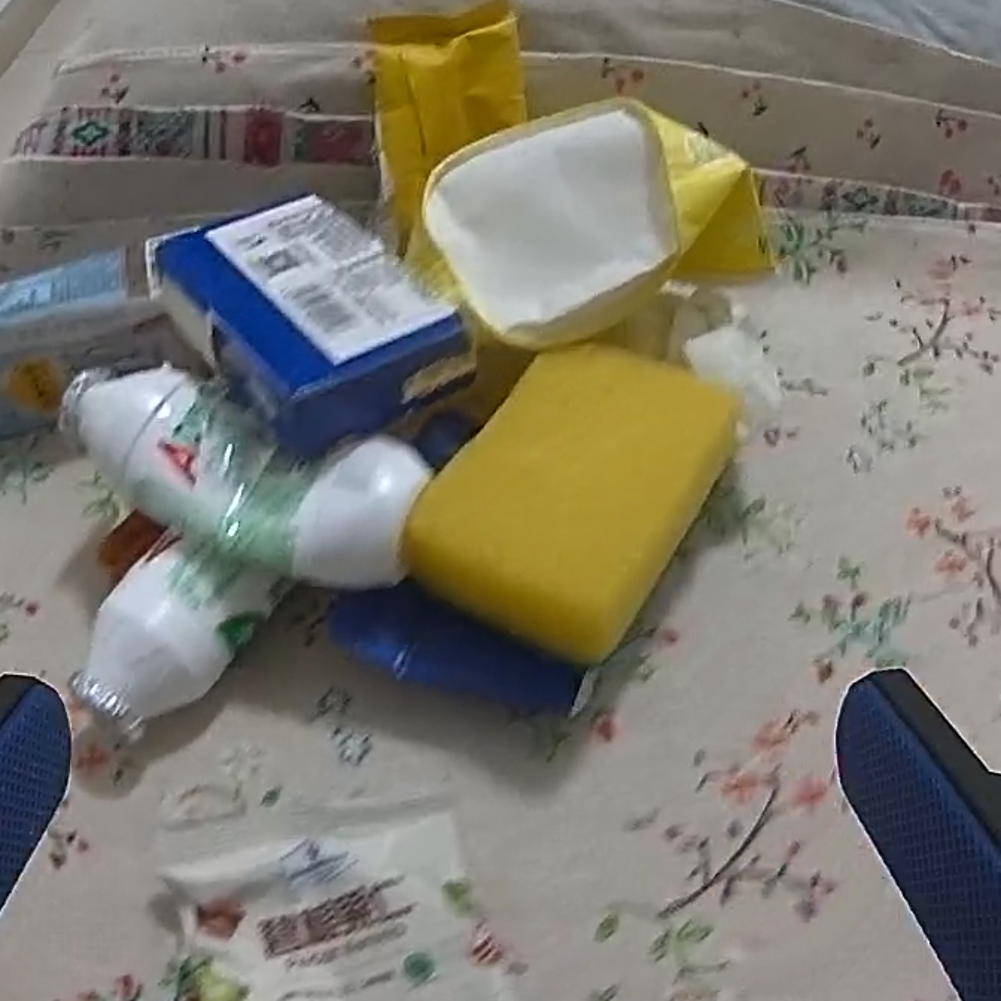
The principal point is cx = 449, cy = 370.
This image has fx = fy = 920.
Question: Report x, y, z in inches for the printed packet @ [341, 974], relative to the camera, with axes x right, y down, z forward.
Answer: -1.1, 5.3, 7.6

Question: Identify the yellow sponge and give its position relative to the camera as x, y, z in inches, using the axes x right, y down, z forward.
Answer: 0.9, 1.1, 8.7

